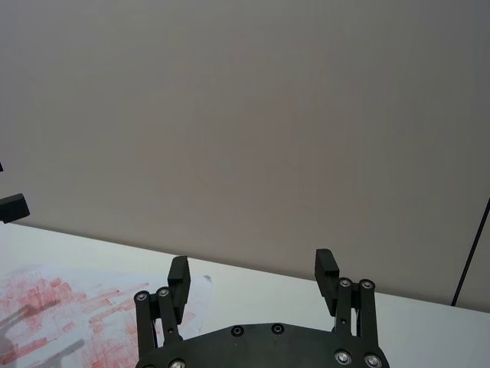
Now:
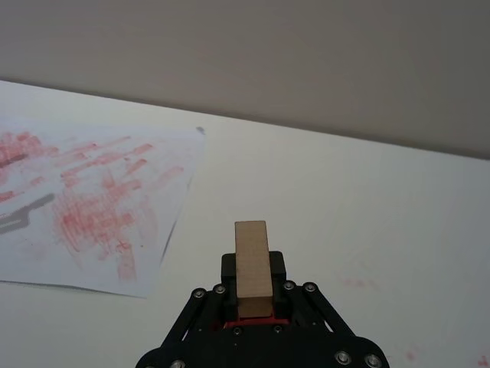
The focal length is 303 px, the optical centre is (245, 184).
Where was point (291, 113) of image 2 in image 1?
[280, 263]
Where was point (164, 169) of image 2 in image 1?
hidden
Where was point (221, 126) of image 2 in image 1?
[224, 274]
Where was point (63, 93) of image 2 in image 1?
[91, 242]
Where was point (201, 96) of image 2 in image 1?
[207, 247]
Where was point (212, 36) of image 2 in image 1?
[220, 206]
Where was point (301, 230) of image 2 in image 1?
out of view
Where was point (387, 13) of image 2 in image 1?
[344, 201]
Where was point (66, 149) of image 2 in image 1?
[94, 296]
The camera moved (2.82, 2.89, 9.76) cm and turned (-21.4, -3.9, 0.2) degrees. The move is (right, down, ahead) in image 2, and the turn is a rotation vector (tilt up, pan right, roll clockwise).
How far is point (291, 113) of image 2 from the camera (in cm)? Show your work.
In image 1: (280, 263)
Lens distortion: small
With the camera's turn undone = (280, 263) rotated by (21.4, 3.9, -0.2) degrees = (300, 148)
Shift in y = 148 - 113 = 35 px
Pixels from centre = 148 - 184 = -36 px
Depth = (focal length × move down - pixels from centre × move ahead) / shift = (303 × 2.89 - (-36) × 9.76) / 35 = (875.67 - (-351.36)) / 35 = 1227.03 / 35 = 35.1 cm
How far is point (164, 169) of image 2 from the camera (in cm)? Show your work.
In image 1: hidden, so can't triangulate
Depth ≈ 30.5 cm
